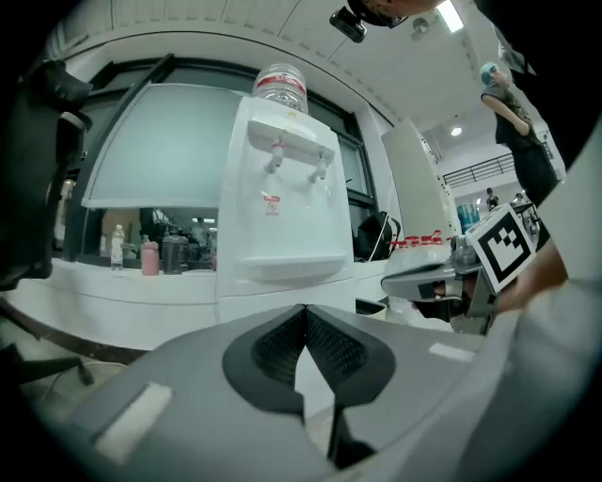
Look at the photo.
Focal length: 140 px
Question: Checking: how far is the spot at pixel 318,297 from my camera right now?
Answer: about 271 mm

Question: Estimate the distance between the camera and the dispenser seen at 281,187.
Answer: about 299 mm

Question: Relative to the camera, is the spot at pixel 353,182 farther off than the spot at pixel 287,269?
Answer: yes

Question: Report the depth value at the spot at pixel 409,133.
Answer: about 1091 mm

